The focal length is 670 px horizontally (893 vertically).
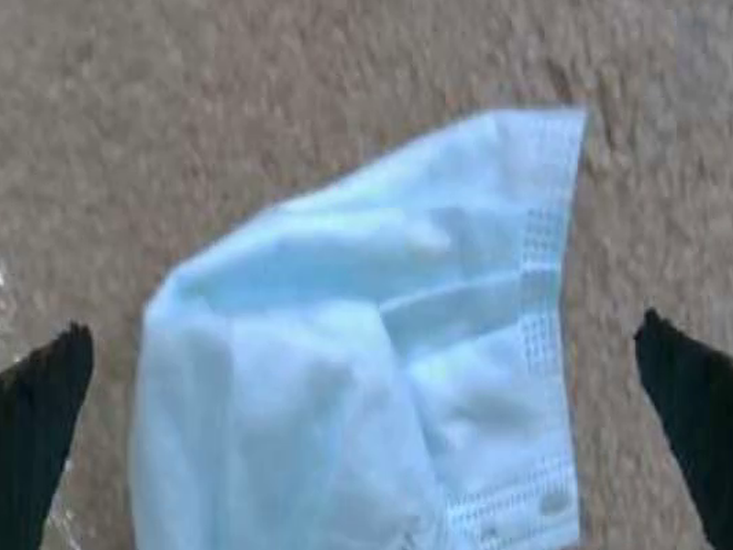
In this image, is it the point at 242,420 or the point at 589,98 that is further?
the point at 589,98

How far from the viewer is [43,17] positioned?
0.155 m

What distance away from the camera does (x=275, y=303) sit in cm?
14.9

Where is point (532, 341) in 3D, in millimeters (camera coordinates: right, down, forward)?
(40, 13, 167)

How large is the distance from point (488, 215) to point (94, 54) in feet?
0.317

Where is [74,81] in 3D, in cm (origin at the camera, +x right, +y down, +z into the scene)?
(-6.8, -3.4, 15.6)

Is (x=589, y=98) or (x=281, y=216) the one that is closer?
(x=281, y=216)

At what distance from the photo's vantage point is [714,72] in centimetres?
19.4

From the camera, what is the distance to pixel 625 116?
0.617 ft

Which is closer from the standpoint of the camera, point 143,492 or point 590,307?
point 143,492

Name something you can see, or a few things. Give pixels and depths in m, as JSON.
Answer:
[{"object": "mask", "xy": [355, 446], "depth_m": 0.143}]

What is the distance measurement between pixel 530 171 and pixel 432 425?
0.167 feet

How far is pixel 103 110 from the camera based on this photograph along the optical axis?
6.19 inches

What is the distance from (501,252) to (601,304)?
0.130 ft

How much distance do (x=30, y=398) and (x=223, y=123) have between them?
0.078 m

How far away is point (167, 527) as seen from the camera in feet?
0.463

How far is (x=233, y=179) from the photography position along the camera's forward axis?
0.538 ft

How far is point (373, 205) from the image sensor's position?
0.158 m
